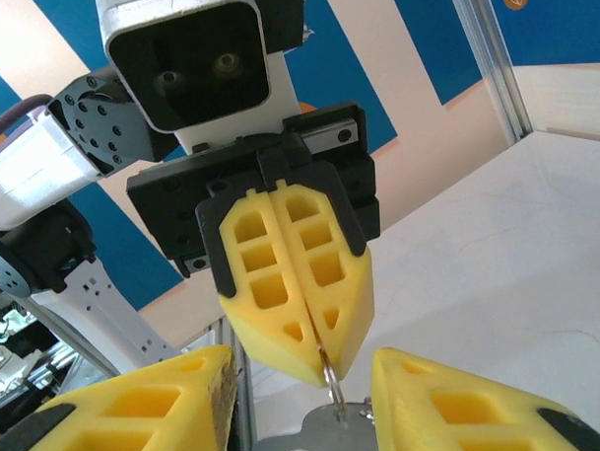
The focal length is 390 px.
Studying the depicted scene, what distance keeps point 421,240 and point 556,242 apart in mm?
216

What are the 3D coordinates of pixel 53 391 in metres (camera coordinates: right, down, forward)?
(-0.757, 0.509, 1.176)

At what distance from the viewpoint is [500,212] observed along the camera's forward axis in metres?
0.635

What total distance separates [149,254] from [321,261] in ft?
2.405

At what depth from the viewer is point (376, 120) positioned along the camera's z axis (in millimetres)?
777

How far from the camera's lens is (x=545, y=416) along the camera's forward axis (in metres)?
0.061

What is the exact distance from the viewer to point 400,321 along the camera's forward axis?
0.568m

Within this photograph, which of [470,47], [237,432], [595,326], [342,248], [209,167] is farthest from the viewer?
[470,47]

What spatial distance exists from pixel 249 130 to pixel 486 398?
0.437 ft

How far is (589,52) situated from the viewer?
1.915ft

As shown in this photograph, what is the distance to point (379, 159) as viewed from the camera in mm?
805

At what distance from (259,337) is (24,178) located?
28.9 cm

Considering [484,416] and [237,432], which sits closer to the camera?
[484,416]

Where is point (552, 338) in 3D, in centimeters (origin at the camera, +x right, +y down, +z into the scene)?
(27.9, 12.4, 42.5)

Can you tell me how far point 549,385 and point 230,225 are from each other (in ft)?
1.345

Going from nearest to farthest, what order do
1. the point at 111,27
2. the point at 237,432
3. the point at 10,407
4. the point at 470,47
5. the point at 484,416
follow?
the point at 484,416
the point at 111,27
the point at 237,432
the point at 470,47
the point at 10,407

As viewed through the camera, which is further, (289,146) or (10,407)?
(10,407)

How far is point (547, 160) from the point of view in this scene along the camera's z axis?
0.680 m

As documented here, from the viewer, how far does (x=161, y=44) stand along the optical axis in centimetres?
10.4

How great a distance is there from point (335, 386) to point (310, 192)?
0.063 m

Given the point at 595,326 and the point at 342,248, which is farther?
the point at 595,326

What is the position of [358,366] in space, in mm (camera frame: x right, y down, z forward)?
(82, 198, 543)

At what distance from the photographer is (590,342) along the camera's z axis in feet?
1.306
